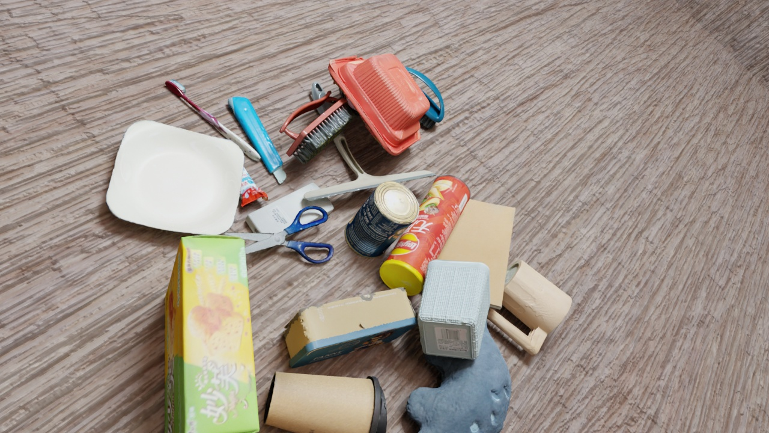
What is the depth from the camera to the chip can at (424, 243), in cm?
88.4
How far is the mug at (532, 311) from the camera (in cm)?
90.7
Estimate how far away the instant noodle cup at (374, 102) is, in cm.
92.7
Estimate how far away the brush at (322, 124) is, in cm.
87.1
